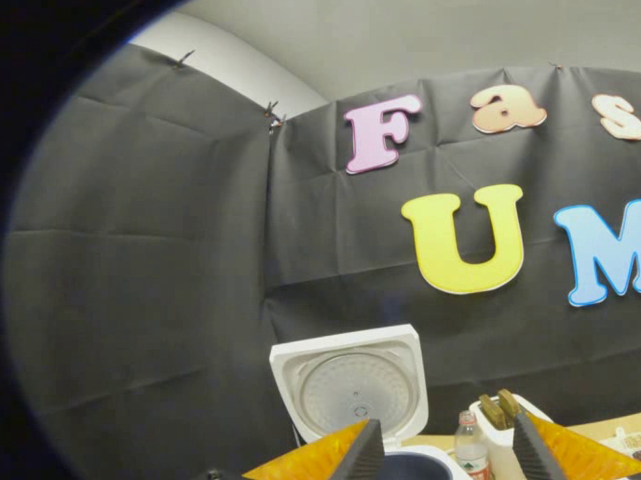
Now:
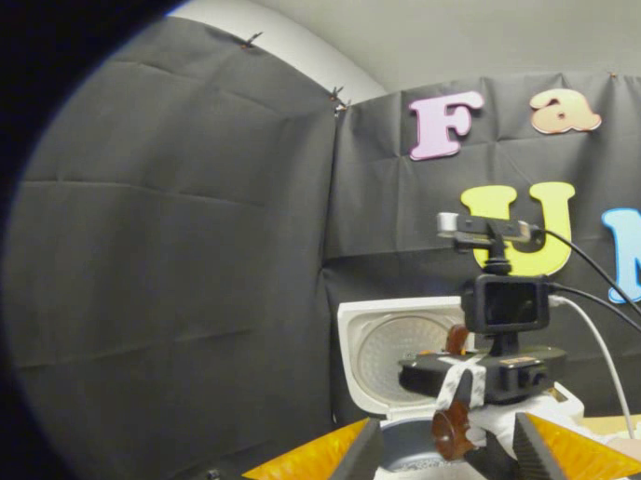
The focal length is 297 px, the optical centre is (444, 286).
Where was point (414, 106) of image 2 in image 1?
[349, 116]
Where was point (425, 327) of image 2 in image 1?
[366, 363]
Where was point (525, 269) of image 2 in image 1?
[476, 281]
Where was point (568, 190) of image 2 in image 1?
[516, 191]
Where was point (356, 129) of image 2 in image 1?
[291, 146]
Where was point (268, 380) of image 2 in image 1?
[227, 422]
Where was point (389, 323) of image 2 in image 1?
[327, 362]
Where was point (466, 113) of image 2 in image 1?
[403, 119]
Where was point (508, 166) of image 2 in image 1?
[449, 172]
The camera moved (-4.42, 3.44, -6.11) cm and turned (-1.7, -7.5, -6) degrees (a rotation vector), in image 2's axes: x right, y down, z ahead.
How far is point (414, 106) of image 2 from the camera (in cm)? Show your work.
Same point in image 1: (349, 116)
Lens distortion: too large to triangulate
Depth ≈ 101.4 cm
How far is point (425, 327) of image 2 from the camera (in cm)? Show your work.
Same point in image 1: (366, 363)
Lens distortion: too large to triangulate
Depth ≈ 56.0 cm
